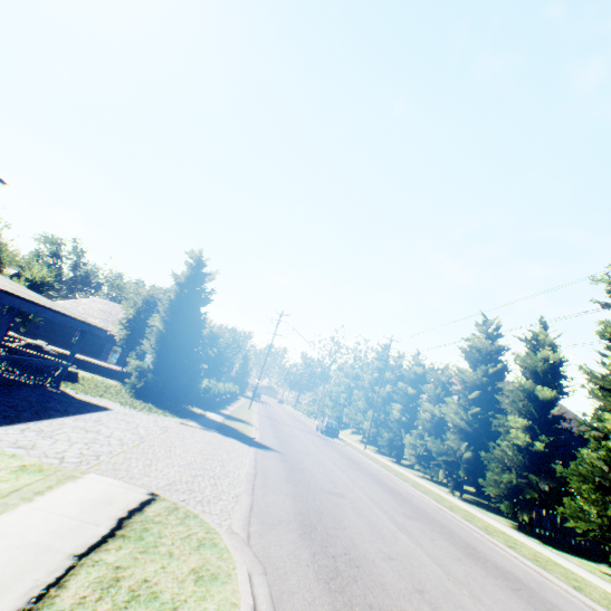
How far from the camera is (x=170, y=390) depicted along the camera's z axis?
21193mm

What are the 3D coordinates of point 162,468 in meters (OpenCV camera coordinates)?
(-3.46, 3.96, 8.94)

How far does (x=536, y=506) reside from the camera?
1727cm

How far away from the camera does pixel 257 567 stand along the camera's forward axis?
18.5 feet

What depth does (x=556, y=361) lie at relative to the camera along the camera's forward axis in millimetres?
18925

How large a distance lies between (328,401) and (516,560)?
56.4 m

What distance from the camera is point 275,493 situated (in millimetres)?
10093

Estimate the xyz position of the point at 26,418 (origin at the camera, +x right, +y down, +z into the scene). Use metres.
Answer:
(-7.39, 2.99, 9.80)

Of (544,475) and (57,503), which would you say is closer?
(57,503)

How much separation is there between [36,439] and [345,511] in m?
8.14

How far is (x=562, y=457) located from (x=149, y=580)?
47.2 meters

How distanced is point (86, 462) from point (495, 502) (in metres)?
26.2

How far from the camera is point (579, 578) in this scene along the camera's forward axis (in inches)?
436

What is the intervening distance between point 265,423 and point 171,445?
19.5m

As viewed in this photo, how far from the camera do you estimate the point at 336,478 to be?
15.4m

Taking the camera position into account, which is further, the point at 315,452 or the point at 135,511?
the point at 315,452

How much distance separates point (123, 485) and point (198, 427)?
1031cm

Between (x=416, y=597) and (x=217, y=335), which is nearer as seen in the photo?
(x=416, y=597)

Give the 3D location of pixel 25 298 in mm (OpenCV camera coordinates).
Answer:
(-8565, -212, 11164)

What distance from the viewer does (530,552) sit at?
1252 centimetres

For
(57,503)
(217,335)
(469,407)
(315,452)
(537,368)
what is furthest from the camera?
(217,335)

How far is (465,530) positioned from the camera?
13.4m

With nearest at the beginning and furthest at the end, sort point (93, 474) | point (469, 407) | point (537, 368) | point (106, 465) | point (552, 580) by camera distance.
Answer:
point (93, 474) < point (106, 465) < point (552, 580) < point (537, 368) < point (469, 407)
